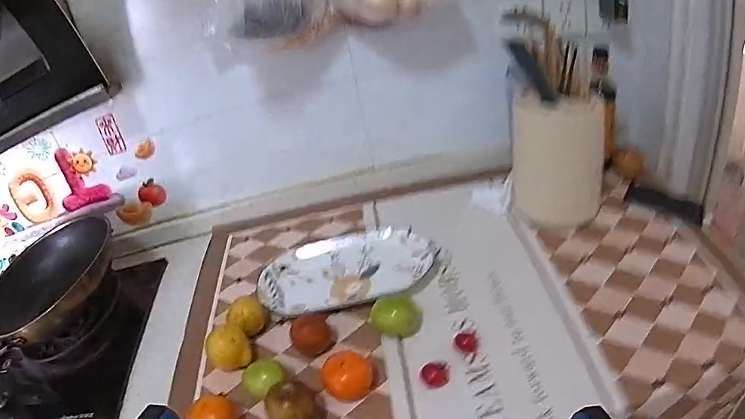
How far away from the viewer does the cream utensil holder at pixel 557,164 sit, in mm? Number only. 657
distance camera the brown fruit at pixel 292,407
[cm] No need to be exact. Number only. 52
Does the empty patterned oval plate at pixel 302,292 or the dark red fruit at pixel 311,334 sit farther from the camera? empty patterned oval plate
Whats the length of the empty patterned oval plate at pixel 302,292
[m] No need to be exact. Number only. 0.30
